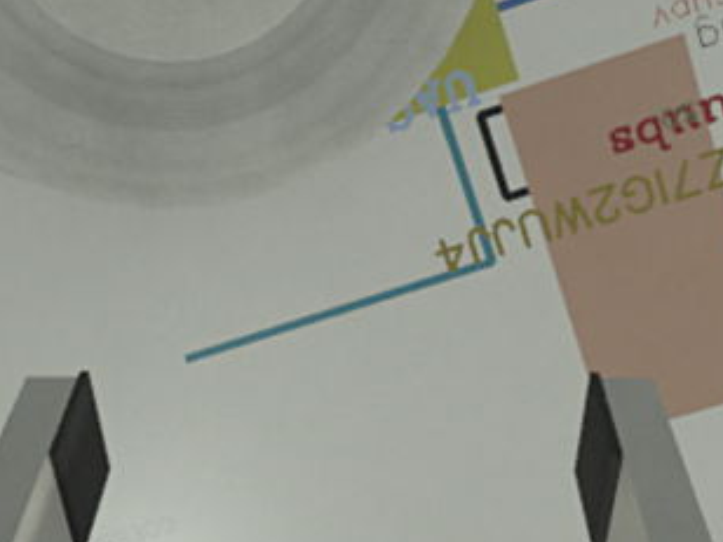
> Relative to my fingertips, how far to the side is the surface at [498, 531]? (in cm)
4.6 cm to the right.
> Whether the surface at [149, 125] is to the gripper's right. (Y/N)
N.
> Please report the left/right offset of the surface at [717, 156] from the gripper. (in cm)
10.1 cm to the right.
